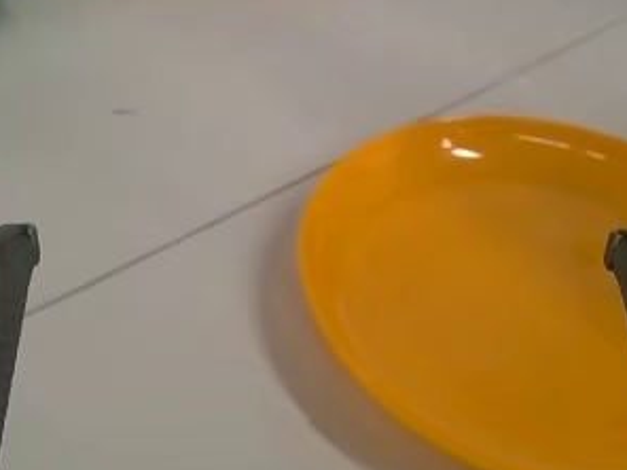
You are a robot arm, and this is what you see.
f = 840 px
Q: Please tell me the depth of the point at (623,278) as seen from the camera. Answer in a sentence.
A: The distance between the lens and the point at (623,278) is 10.0 cm.
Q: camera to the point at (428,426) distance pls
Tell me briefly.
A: The point at (428,426) is at a depth of 25.9 cm.
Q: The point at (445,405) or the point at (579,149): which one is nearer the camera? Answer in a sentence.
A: In the depth comparison of the point at (445,405) and the point at (579,149), the closer one is the point at (445,405).
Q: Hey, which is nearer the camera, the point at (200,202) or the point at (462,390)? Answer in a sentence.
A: For the point at (200,202) versus the point at (462,390), closer to the camera is the point at (462,390).
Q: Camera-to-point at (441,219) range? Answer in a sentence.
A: From the viewpoint of this photo, the point at (441,219) is 35.1 cm away.
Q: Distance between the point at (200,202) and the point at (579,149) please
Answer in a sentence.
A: The 3D distance between the point at (200,202) and the point at (579,149) comes to 17.2 cm.
